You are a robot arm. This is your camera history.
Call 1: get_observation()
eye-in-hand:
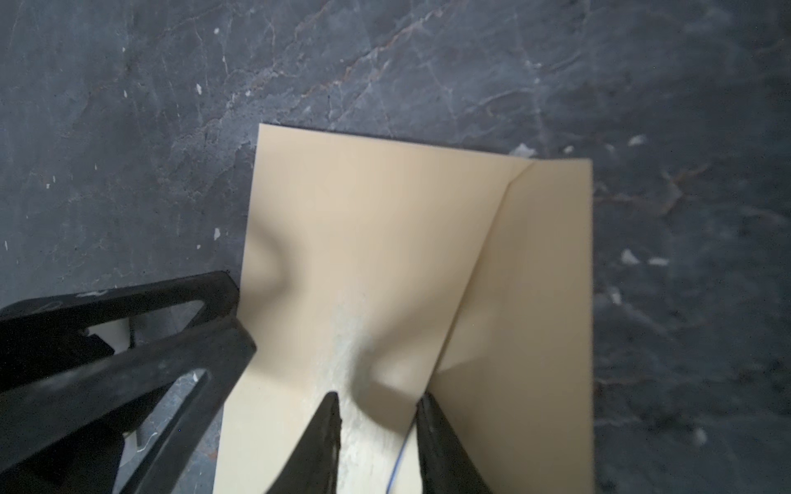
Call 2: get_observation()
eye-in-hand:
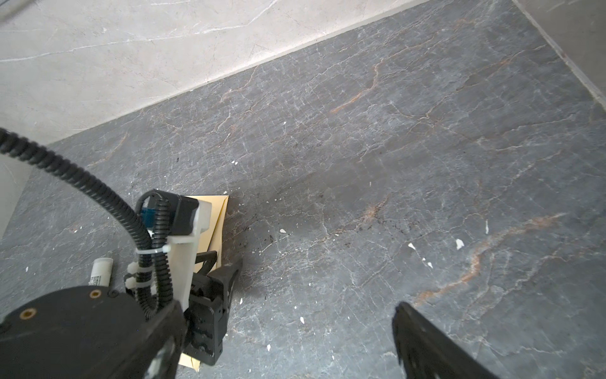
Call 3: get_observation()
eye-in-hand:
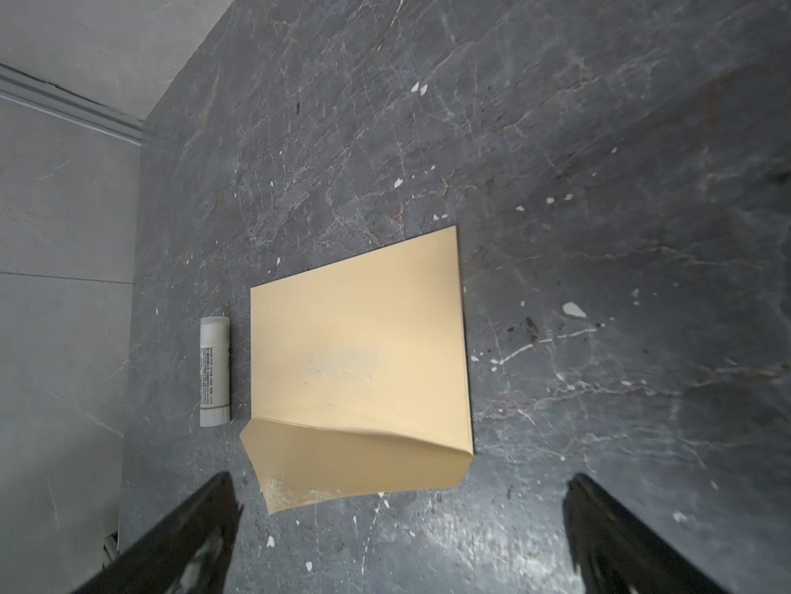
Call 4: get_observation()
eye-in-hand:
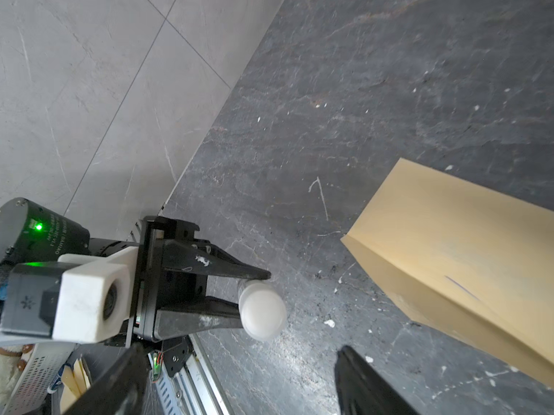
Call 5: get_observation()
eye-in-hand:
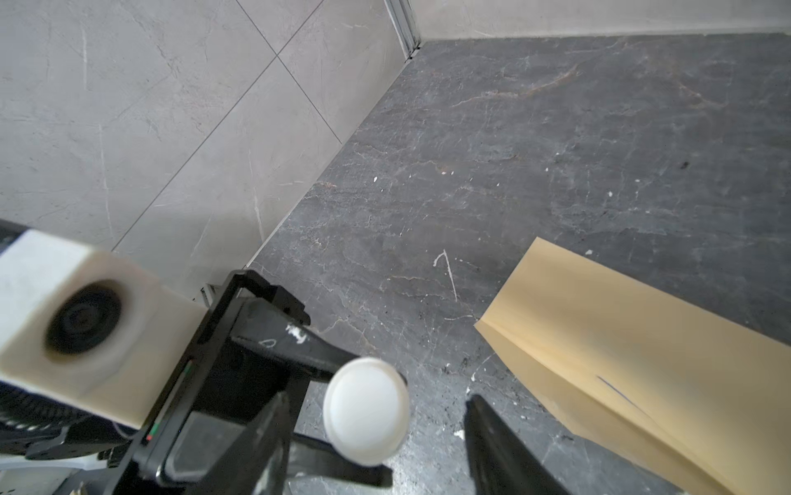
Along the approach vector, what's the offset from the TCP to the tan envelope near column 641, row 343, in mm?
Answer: About 114 mm
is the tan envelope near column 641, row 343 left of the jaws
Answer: No
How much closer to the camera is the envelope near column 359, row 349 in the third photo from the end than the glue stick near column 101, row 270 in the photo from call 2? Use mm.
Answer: 133 mm
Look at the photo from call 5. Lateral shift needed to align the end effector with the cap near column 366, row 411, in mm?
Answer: 2 mm left
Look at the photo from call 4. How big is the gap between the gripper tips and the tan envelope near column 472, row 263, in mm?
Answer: About 269 mm
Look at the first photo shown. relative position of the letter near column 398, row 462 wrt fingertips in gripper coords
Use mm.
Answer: 9 mm right, 34 mm down, 1 mm forward
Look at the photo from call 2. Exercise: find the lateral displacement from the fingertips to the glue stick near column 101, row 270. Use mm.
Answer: 308 mm left
